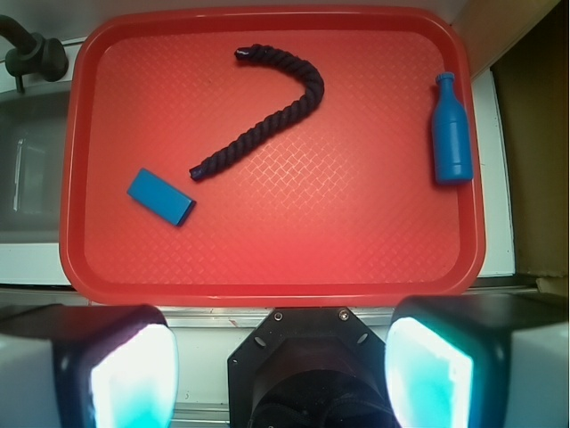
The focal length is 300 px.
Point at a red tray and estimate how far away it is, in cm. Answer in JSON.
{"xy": [267, 267], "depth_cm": 29.8}
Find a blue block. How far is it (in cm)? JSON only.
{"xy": [160, 196], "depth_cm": 29.5}
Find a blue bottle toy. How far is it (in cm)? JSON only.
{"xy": [451, 134], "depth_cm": 28.2}
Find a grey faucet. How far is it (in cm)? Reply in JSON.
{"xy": [27, 53], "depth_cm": 29.0}
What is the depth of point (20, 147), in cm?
31.3
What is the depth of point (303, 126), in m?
0.310
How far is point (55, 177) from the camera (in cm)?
31.1
